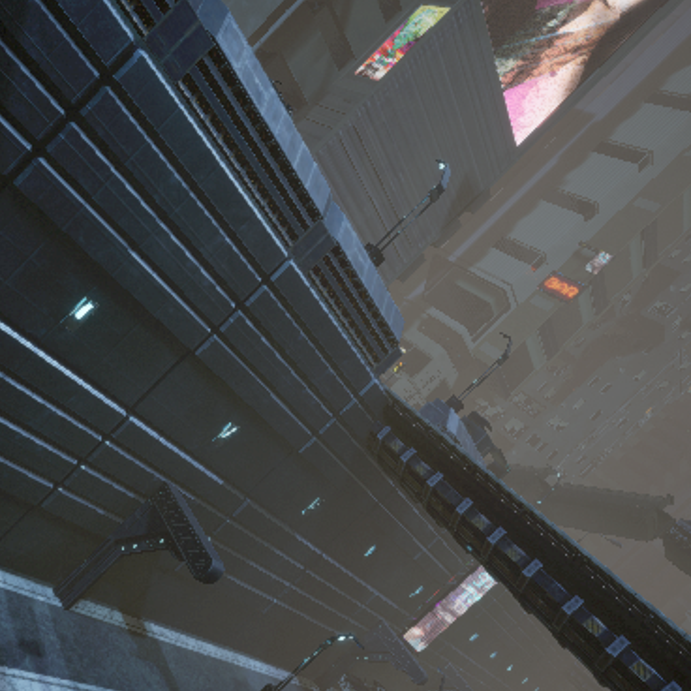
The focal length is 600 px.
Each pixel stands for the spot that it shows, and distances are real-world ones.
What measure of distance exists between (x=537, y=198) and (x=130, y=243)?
5278cm

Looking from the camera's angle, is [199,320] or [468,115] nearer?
[199,320]

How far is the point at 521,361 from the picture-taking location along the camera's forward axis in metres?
58.1

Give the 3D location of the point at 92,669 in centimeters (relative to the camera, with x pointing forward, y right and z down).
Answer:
(1498, -711, 914)

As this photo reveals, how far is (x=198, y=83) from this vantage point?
13426mm

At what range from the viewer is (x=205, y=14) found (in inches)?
527

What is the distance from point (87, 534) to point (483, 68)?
2766 centimetres

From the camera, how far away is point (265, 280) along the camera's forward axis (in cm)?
1640

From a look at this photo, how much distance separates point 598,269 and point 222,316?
48.1 meters

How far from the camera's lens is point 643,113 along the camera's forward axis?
61.2 meters

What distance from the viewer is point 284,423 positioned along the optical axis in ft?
62.5

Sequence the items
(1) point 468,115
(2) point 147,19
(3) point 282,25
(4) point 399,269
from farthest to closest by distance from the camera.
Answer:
1. (4) point 399,269
2. (1) point 468,115
3. (3) point 282,25
4. (2) point 147,19

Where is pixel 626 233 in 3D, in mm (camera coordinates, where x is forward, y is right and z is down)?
(57992, 23559, -8852)

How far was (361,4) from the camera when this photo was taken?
3011 cm

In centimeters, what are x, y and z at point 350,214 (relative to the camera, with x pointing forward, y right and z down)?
(3120, -1, -610)

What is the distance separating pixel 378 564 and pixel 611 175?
44.5 metres

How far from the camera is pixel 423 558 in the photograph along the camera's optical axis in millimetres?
29140

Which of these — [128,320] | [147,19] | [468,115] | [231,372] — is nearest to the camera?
[147,19]

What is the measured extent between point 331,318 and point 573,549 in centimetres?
936

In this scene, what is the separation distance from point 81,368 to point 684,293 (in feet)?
223

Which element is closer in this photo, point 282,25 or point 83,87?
point 83,87

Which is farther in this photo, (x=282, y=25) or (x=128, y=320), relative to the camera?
(x=282, y=25)

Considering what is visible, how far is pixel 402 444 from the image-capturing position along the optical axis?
67.8ft
